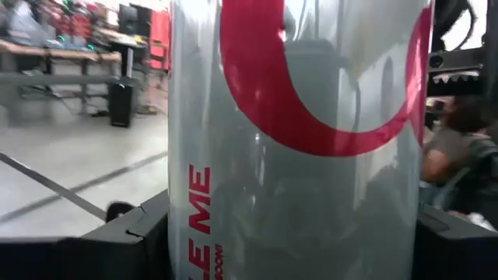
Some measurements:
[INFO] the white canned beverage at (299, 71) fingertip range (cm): 6.9
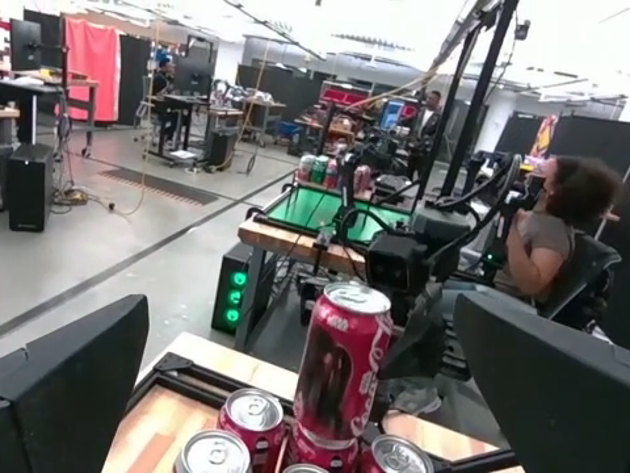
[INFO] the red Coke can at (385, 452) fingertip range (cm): 32.5
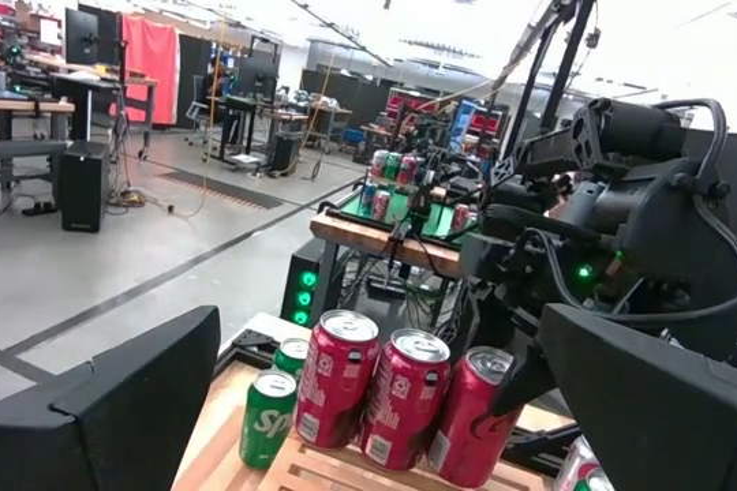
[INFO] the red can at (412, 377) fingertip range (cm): 29.4
